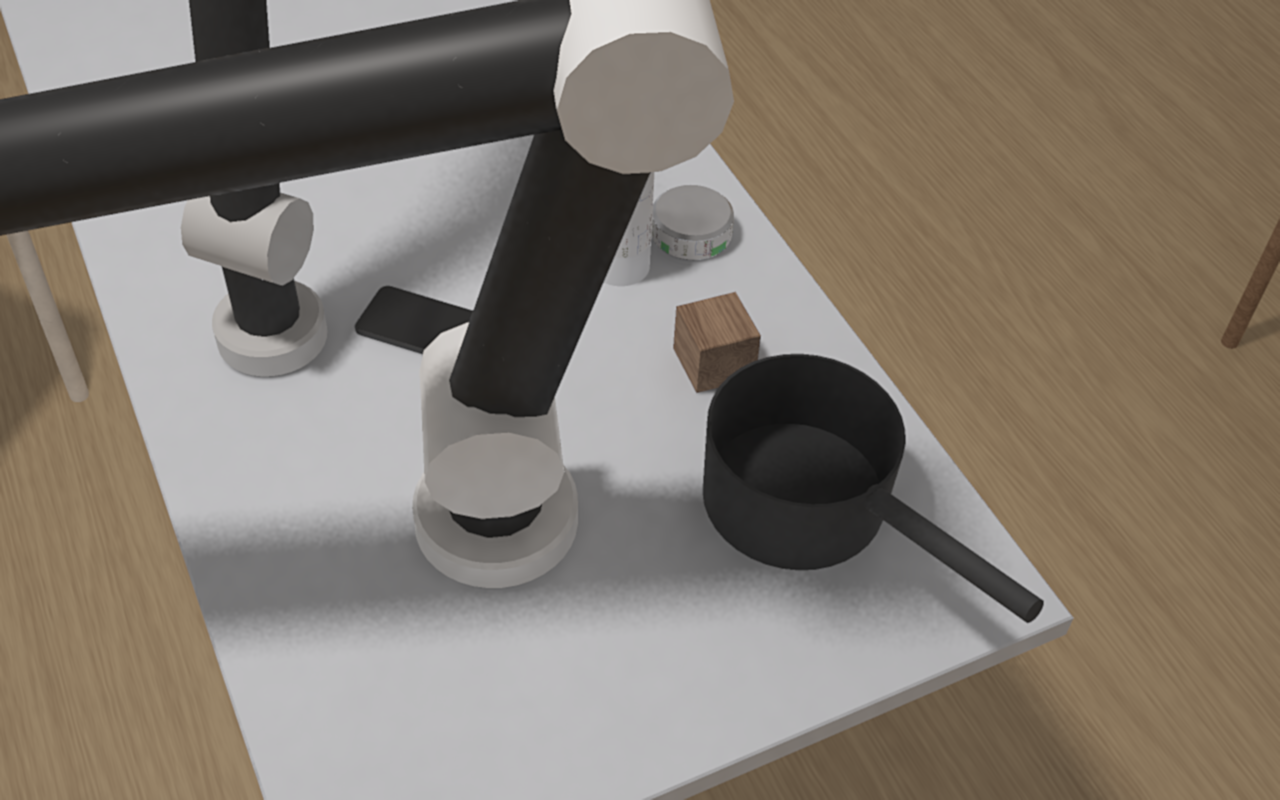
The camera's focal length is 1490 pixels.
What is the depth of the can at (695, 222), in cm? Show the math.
Real size ≈ 8.2 cm
Edges: (652, 220), (732, 224)
Size in pixels = √((732 - 652)² + (224 - 220)²) = 80 px
Depth = focal length · real size / size in pixels = 1490 · 8.2 / 80 = 152.7 cm
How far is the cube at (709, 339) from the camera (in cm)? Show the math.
Real size ≈ 7.9 cm
Edges: (678, 356), (750, 318)
Size in pixels = √((750 - 678)² + (356 - 318)²) = 81 px
Depth = focal length · real size / size in pixels = 1490 · 7.9 / 81 = 145.3 cm
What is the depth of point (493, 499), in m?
1.19
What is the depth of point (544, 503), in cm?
128.4
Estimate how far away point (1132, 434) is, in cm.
228.8
